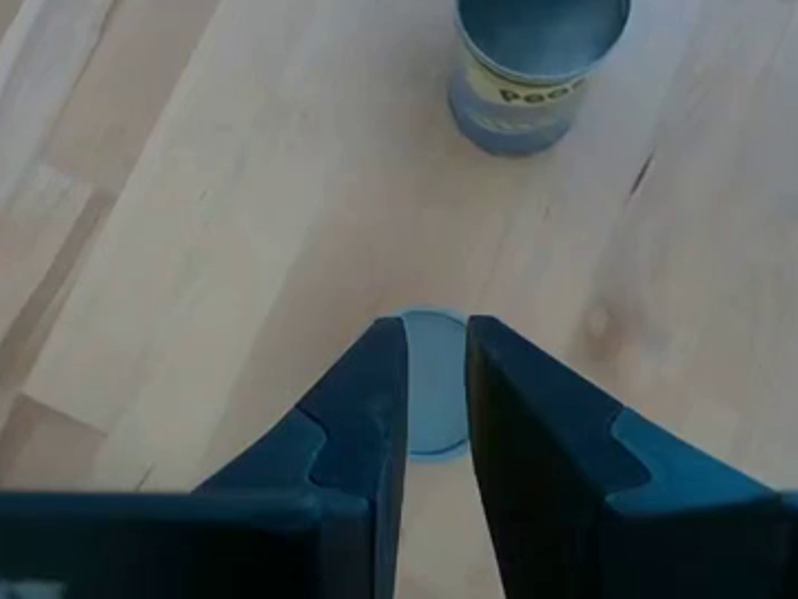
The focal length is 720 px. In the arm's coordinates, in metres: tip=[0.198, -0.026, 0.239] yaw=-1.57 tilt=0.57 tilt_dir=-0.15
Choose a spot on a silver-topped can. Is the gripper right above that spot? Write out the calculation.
Silver-topped can: at (541, 9)
Where the gripper would land: (335, 369)
Offset right in the image ~ 0.073 m
Offset up in the image ~ 0.136 m
Image right, in the arm's axes = (cos(yaw), sin(yaw)) = (cos(-1.57), sin(-1.57)) = (0.001, -1.000)
Image up, in the arm's axes = (-sin(yaw), cos(yaw)) = (1.000, 0.001)
Move = offset right * image right + offset up * image up = 0.073 * (0.001, -1.000) + 0.136 * (1.000, 0.001) = (0.136, -0.073) m
New position = tip + move = (0.198, -0.026) + (0.136, -0.073) = (0.334, -0.099) m
Distance to move = sqrt(0.136**2 + (-0.073)**2) = 0.154 m
Lined up (within 0.02 m)? 0.154 >= 0.02, so no
